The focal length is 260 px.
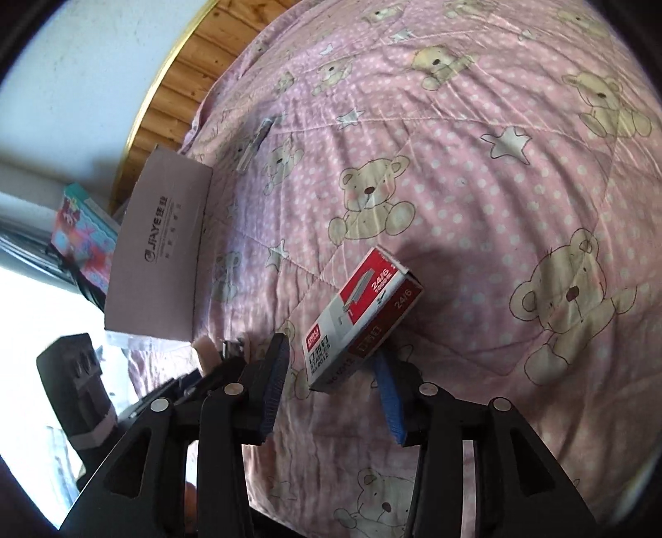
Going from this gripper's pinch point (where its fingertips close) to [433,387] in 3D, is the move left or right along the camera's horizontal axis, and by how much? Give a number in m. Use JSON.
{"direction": "right", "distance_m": 0.035}

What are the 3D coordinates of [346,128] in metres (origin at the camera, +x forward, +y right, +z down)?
(0.181, 0.015, -0.118)

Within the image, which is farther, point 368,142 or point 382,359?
point 368,142

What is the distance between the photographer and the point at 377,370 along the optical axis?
102 millimetres

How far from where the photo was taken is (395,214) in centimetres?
13.5

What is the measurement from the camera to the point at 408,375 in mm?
85

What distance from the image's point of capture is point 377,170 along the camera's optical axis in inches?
5.97

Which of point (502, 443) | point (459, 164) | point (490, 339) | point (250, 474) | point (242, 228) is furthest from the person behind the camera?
point (242, 228)

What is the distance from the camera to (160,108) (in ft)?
1.69

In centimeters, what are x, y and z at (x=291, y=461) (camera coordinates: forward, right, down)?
(14.2, -2.6, 13.1)

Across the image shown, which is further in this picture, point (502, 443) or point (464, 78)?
point (464, 78)

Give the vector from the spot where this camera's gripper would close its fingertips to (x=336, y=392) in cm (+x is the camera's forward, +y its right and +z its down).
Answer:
(0.3, 0.3, 3.0)

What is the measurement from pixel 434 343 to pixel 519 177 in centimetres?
9.0

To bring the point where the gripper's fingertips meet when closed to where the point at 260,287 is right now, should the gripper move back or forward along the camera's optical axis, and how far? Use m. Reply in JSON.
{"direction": "forward", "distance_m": 0.079}

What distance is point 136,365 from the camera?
1.730 feet

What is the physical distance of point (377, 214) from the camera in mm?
144

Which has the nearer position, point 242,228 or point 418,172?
point 418,172

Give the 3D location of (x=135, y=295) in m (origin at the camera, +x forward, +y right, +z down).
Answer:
(0.245, -0.235, 0.026)

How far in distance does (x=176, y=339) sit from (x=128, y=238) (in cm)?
14.8

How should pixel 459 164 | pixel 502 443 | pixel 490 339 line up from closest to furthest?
pixel 502 443
pixel 490 339
pixel 459 164

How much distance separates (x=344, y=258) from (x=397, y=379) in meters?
0.09

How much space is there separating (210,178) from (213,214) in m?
0.11

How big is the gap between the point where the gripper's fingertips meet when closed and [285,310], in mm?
60

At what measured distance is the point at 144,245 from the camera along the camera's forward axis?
0.27 meters

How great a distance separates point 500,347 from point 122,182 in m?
1.20

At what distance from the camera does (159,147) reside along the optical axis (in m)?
0.32

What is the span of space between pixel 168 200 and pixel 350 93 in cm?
29.4
